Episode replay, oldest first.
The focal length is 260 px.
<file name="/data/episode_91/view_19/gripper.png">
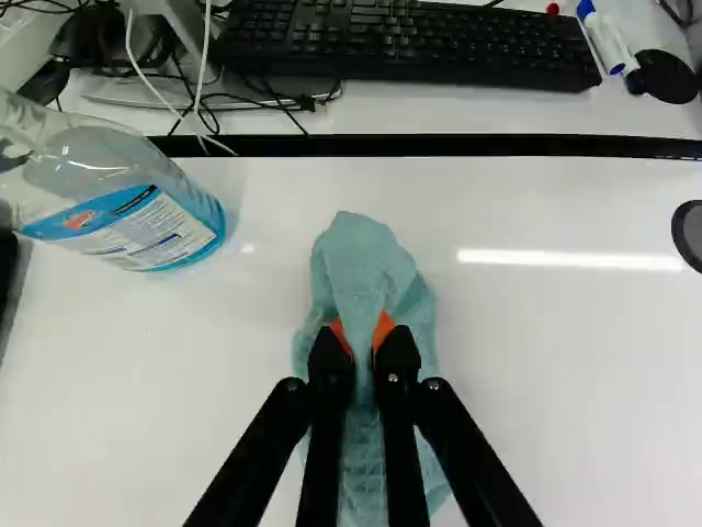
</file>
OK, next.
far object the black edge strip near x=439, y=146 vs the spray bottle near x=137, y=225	The black edge strip
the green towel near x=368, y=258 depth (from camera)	14.6 centimetres
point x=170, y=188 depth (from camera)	19.6 centimetres
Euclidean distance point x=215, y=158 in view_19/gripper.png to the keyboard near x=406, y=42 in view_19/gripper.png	25.5 centimetres
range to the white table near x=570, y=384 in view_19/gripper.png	23.5 centimetres
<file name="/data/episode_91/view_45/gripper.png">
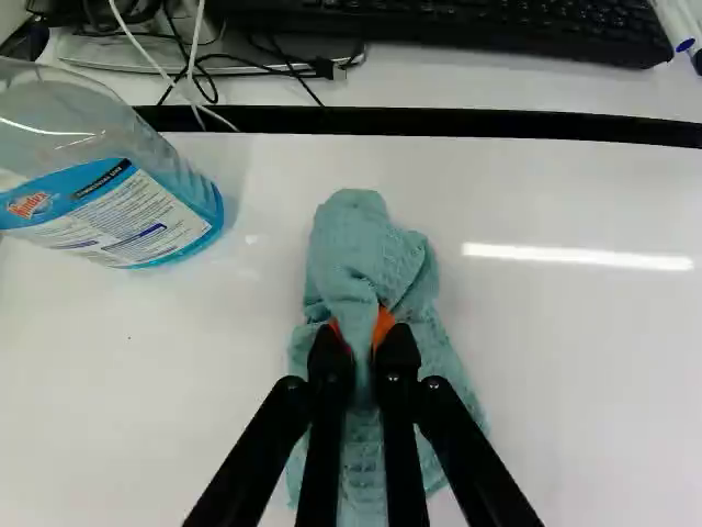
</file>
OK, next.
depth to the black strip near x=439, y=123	25.5 centimetres
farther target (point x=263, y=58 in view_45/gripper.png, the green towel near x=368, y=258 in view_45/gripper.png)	Point x=263, y=58 in view_45/gripper.png
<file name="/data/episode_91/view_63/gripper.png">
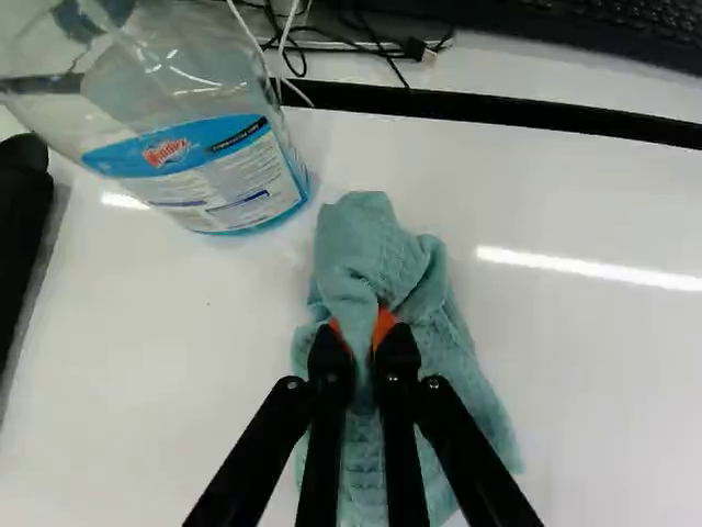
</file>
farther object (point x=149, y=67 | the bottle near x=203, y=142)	The bottle near x=203, y=142
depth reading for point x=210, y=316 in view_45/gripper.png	21.9 centimetres
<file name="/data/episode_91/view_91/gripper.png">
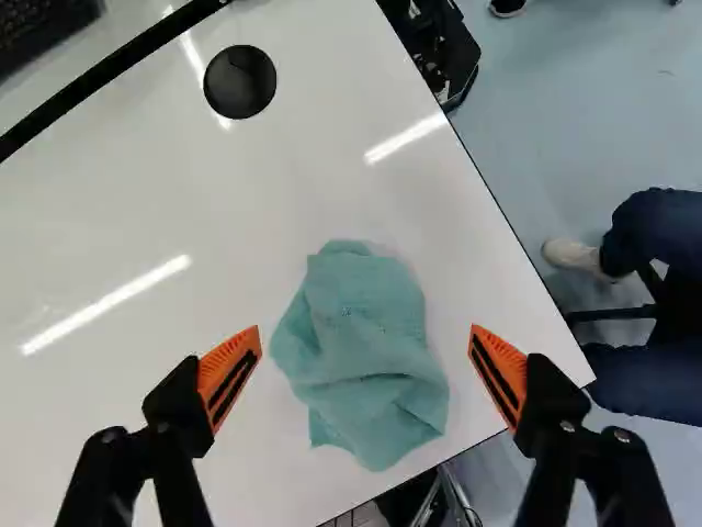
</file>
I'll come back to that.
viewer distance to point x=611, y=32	102.3 centimetres
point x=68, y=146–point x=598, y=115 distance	158.1 centimetres
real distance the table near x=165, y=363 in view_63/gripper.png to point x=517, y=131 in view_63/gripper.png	37.2 centimetres
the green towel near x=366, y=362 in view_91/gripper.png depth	23.4 centimetres
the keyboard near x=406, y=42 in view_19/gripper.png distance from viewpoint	29.1 centimetres
